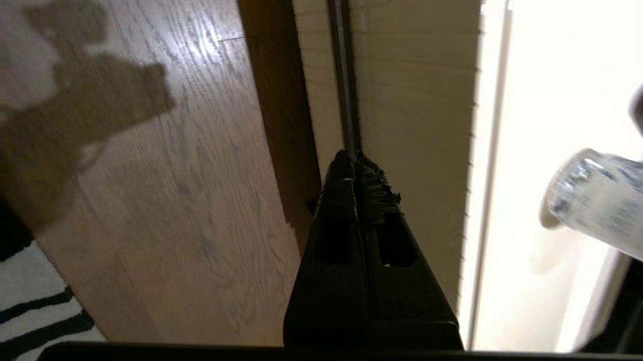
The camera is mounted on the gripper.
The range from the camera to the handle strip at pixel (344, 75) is 328 mm.
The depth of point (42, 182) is 474 mm.
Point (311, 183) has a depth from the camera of 678 mm.
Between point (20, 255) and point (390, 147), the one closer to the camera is point (390, 147).
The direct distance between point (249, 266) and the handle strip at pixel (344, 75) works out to 492 mm.
